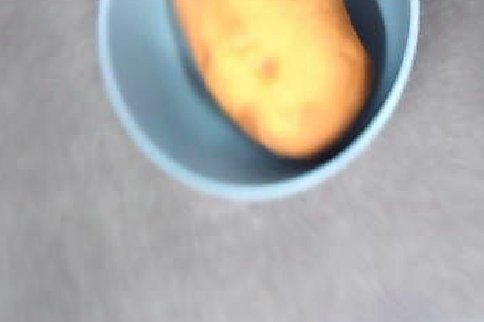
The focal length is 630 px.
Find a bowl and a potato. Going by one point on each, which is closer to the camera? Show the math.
Bowl: at (141, 82), depth ≈ 24.8 cm
Potato: at (271, 36), depth ≈ 21.8 cm
Comparison: 21.8 < 24.8
Answer: potato
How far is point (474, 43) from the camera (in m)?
0.26
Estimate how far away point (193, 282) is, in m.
0.30
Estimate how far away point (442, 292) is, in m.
0.27
